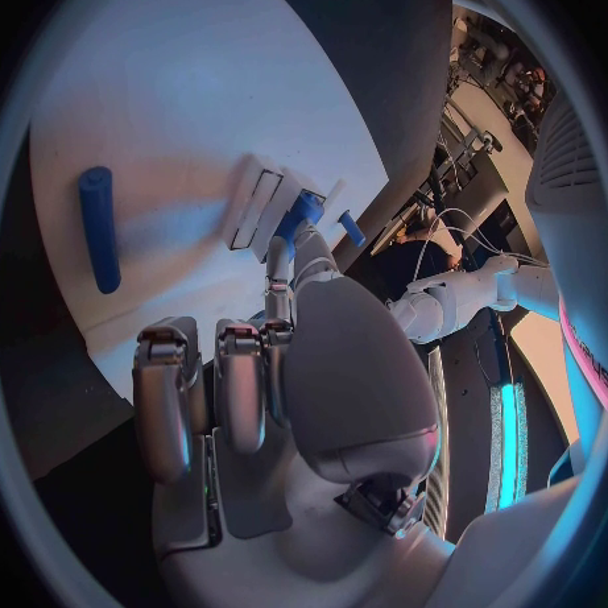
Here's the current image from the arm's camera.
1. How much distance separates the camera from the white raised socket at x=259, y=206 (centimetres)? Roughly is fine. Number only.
11
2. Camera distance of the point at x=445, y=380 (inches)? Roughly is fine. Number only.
80
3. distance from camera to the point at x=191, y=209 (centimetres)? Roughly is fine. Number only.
9
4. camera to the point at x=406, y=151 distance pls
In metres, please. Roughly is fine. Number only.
0.23
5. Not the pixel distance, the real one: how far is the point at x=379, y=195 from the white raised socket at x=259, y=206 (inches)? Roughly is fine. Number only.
11
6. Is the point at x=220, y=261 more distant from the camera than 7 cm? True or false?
True
